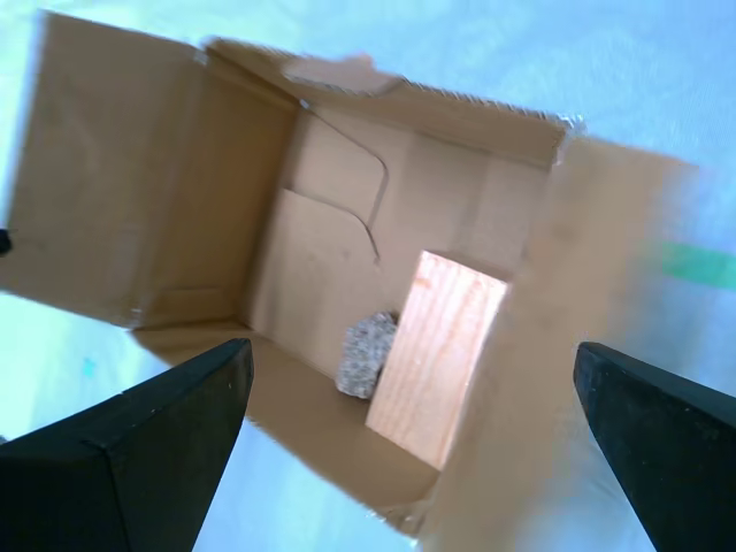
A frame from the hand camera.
What is the distance between the camera and pixel (350, 265)?

Somewhere near 0.34 meters.

depth from camera for pixel (657, 534)

Somewhere near 0.08 meters.

Camera-to-pixel (212, 229) range?

Pixel (212, 229) sits about 0.33 meters away.

Judge whether pixel (579, 314) lies more than 0.2 meters away from the camera. (yes/no)

No.

